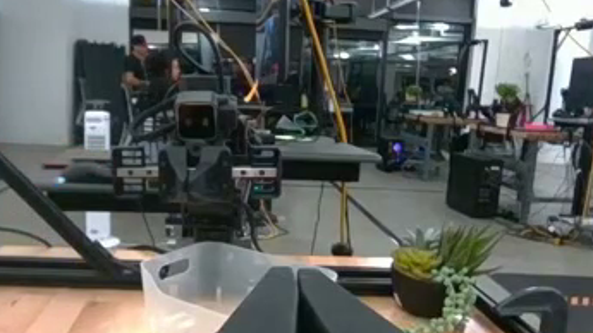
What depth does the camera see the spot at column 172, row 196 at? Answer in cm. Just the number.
56.7

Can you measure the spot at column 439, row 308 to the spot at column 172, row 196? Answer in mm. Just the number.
364

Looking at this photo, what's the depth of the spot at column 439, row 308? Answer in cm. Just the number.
70.2

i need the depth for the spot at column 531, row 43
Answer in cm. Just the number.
556.3

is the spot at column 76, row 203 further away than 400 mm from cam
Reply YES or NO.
YES

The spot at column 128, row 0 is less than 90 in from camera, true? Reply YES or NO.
NO

